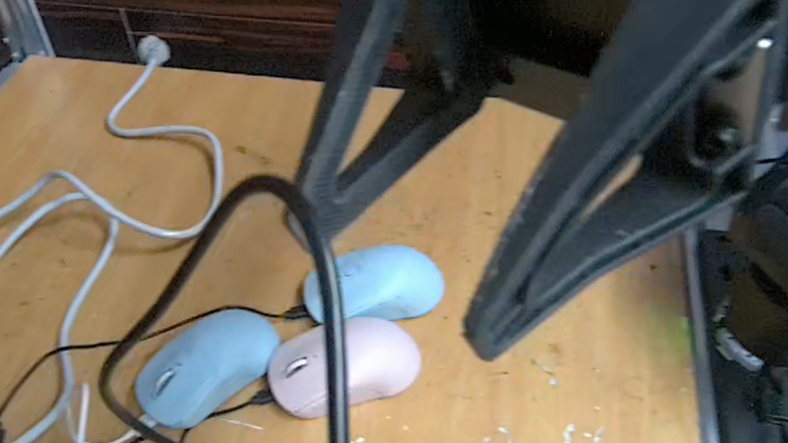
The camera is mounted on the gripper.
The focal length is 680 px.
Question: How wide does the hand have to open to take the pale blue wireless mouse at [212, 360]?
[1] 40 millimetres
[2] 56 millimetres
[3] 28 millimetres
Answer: [2]

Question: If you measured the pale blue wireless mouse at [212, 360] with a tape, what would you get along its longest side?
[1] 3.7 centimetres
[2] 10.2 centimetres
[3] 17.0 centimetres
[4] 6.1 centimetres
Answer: [2]

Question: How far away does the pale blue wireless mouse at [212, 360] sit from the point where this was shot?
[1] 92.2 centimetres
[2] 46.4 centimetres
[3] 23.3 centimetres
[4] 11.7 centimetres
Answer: [2]

